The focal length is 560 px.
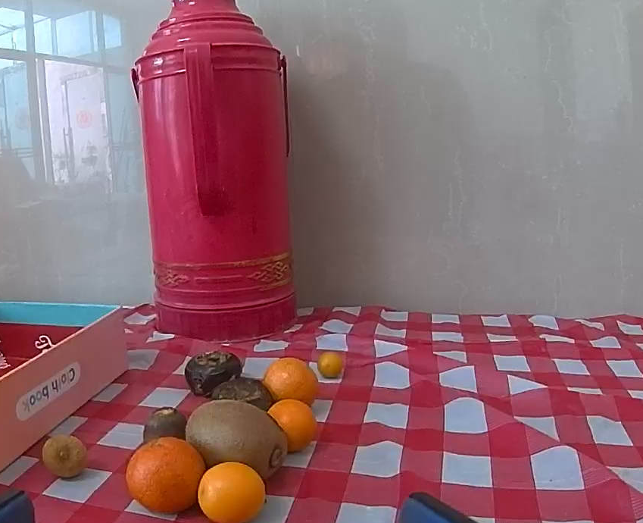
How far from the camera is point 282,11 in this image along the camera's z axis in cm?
62.4

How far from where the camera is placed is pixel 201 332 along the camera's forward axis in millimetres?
533

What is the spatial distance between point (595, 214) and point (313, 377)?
0.417 metres

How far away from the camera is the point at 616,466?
0.302 meters

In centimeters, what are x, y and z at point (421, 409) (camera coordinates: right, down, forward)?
(7.3, 10.2, 38.8)

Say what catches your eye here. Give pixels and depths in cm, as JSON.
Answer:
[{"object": "tall red thermos", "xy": [219, 151], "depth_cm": 49.8}, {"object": "kiwi", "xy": [235, 433], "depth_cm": 28.2}, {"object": "small brown fruit", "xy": [64, 455], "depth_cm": 28.6}]

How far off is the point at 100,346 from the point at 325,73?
1.307 ft

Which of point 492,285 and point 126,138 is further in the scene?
point 126,138

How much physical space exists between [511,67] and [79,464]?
1.905 feet

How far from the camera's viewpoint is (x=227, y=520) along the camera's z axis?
0.822ft

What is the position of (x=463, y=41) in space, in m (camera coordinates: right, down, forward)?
(0.167, -0.253, 0.597)

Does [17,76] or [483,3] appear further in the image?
[17,76]

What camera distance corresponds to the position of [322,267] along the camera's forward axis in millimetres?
667

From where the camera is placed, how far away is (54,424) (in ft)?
1.156

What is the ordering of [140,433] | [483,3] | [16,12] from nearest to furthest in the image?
[140,433] < [483,3] < [16,12]

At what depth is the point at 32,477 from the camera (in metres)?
0.290

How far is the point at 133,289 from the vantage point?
0.713 meters

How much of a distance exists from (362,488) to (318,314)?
12.92 inches
